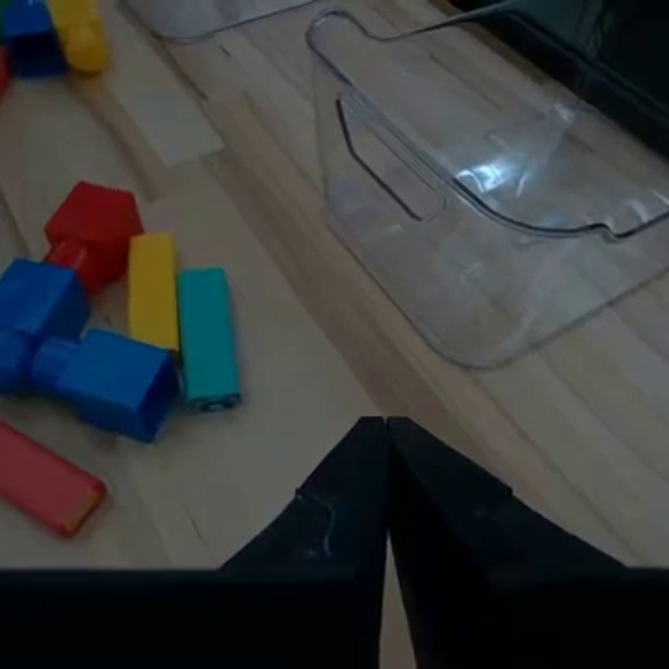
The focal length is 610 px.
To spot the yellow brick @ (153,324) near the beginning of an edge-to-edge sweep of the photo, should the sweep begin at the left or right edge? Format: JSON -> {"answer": "left"}
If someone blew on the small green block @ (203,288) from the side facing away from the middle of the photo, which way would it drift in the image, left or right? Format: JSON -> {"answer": "right"}
